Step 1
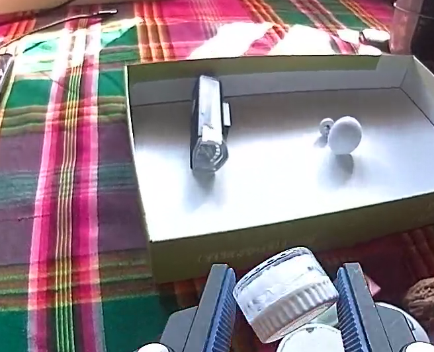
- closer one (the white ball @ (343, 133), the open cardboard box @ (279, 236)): open cardboard box
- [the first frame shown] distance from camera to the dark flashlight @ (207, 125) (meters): 0.235
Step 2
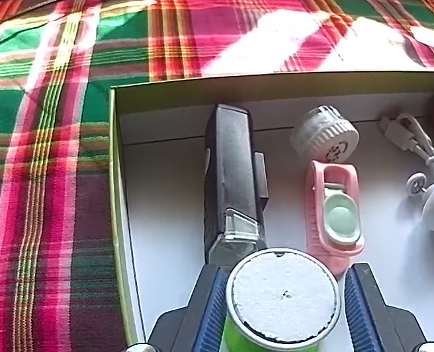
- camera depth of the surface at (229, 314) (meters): 0.112
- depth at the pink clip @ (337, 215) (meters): 0.144
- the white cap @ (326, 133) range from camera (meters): 0.168
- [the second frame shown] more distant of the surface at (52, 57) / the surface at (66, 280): surface at (52, 57)
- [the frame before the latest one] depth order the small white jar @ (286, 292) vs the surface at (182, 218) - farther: surface at (182, 218)
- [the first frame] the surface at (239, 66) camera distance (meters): 0.284
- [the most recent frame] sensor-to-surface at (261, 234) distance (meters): 0.136
